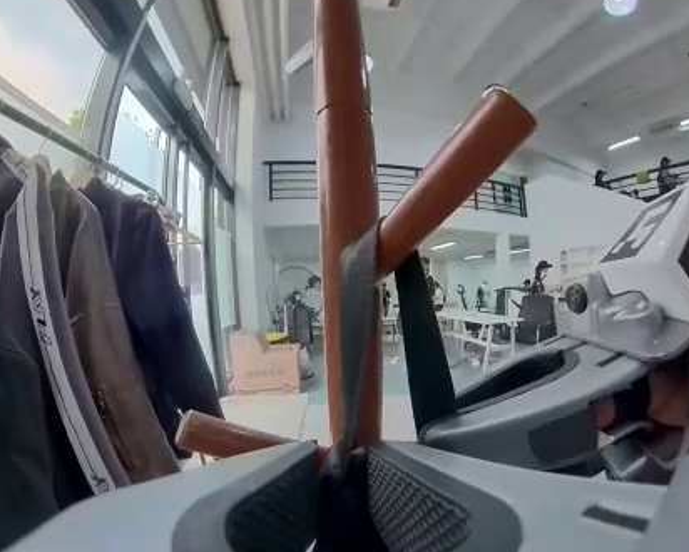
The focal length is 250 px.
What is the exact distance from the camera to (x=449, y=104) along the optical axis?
488.2 centimetres

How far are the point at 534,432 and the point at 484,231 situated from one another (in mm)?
6203

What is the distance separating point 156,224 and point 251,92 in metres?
4.32

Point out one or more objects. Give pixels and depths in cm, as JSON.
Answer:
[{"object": "pole", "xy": [343, 148], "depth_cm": 12.6}]

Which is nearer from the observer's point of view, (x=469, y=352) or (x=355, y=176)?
(x=355, y=176)

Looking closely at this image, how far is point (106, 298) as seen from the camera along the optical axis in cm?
34.2

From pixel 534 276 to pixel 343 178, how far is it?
670.3 cm

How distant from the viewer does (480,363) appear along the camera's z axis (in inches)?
122.88

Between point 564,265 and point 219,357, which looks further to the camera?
point 564,265

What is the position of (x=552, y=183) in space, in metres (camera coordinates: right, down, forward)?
(4.838, -2.357, 4.973)

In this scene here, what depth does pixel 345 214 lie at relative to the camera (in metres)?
0.12

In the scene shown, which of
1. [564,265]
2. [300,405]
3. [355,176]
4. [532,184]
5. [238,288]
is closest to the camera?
[355,176]

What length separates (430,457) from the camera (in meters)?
0.07

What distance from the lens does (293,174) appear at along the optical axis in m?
4.65

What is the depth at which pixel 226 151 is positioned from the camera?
133.91 inches

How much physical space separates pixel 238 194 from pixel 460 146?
12.904 ft

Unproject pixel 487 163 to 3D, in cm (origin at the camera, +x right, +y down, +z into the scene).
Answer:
(4.9, -4.0, 7.9)

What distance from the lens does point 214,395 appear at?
1.844ft
